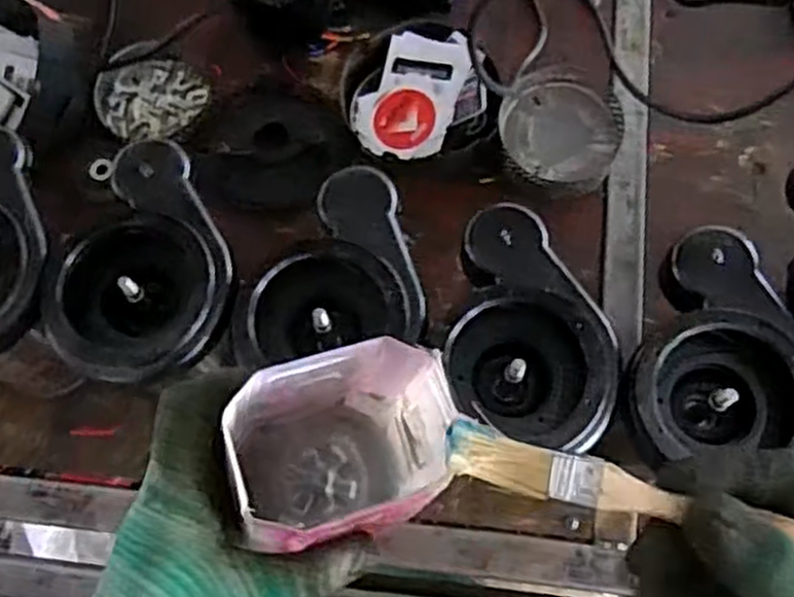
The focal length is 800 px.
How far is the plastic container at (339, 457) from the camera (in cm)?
37.6
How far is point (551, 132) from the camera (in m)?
0.702
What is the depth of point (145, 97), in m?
0.759
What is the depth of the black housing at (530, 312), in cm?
51.4
